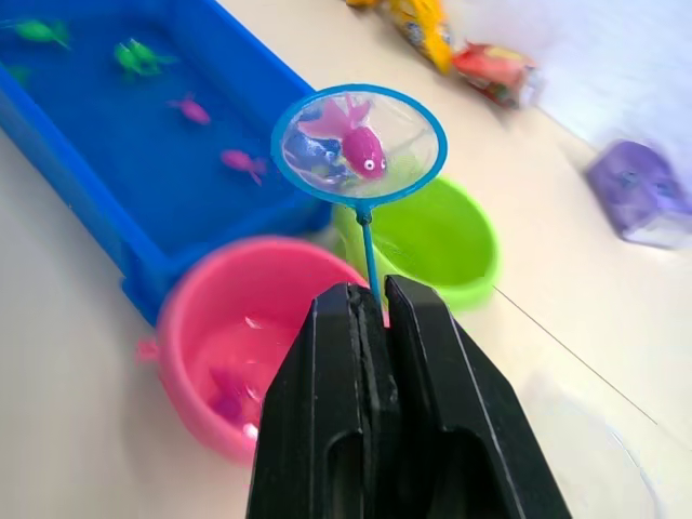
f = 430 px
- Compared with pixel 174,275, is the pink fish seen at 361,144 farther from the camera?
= No
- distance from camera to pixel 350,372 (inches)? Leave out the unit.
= 2.4
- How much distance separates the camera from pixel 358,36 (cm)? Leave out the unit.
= 56.3
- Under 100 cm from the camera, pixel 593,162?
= Yes
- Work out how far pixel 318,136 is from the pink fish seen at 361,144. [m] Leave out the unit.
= 0.020
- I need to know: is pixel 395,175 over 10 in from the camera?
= No
